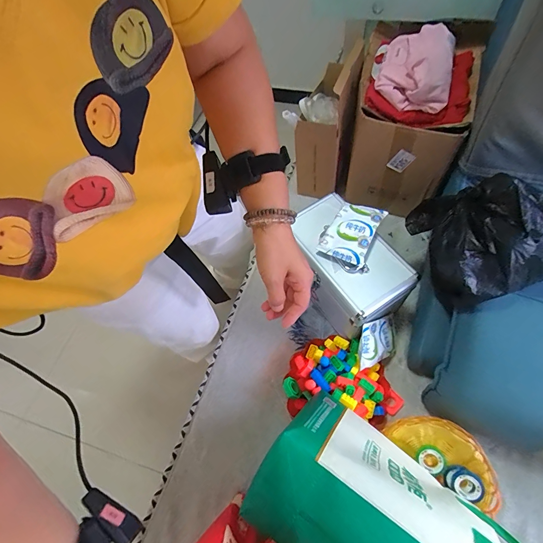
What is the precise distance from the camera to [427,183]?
0.83 metres

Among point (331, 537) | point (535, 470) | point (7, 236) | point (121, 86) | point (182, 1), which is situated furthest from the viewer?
point (535, 470)

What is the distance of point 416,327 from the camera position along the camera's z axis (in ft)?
2.52

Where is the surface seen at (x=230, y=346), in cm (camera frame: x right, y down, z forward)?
(-9.9, 18.2, 82.1)

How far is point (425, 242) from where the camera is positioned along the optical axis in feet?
3.03

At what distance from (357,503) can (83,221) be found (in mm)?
459

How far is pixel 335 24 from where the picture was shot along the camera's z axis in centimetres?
88.2

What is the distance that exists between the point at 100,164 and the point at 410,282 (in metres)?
0.60

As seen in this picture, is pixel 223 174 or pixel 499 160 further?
pixel 499 160

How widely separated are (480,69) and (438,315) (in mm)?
571

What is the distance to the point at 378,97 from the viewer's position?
742 millimetres

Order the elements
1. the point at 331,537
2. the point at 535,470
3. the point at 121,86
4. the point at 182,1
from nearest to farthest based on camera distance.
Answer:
the point at 121,86 → the point at 182,1 → the point at 331,537 → the point at 535,470

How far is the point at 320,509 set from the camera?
0.45 meters

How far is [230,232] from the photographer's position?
2.597ft

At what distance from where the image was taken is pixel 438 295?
2.273ft

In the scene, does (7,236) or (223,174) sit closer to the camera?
(7,236)

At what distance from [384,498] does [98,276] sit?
0.44 metres

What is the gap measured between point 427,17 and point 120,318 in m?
0.96

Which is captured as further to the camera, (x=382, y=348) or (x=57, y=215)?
(x=382, y=348)

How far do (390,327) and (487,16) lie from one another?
0.70 meters

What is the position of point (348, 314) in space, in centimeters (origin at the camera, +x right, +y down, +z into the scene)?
(15.1, 8.3, 66.2)

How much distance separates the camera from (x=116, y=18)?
0.660 ft

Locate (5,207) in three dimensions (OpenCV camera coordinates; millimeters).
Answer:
(-154, -37, 197)
